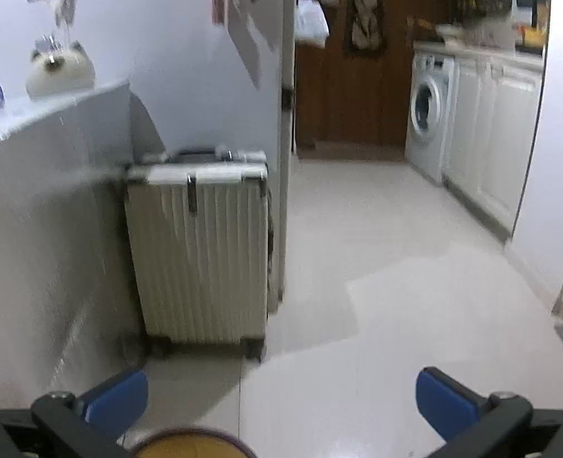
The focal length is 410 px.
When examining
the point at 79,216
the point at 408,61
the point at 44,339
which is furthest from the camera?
the point at 408,61

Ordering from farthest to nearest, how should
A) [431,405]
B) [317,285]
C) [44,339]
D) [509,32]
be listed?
[509,32] → [317,285] → [44,339] → [431,405]

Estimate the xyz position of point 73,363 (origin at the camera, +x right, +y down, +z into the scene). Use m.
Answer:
(-0.376, 0.234, 0.651)

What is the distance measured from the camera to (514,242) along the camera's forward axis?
5.421 feet

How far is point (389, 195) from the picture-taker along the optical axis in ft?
7.842

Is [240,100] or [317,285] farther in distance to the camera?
[317,285]

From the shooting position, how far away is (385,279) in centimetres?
153.9

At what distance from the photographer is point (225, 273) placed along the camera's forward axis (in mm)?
1025

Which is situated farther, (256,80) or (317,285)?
(317,285)

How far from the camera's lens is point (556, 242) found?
4.421 ft

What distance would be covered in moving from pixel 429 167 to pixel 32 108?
96.78 inches

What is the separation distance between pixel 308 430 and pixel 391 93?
276.8 cm

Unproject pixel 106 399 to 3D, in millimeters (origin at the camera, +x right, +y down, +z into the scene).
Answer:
(-49, 46, 100)

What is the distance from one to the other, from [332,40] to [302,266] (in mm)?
2034

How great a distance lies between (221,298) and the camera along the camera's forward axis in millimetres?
1057

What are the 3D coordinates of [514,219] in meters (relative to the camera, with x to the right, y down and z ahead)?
(1.052, -0.065, 1.668)

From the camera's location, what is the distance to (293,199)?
7.459ft

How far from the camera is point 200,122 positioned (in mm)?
1085

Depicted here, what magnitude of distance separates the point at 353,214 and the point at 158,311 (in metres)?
1.288

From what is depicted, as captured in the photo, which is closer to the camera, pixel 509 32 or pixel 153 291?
pixel 153 291

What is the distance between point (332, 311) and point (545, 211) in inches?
37.70

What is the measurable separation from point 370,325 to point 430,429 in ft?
1.451

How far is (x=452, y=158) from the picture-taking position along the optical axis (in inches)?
91.82
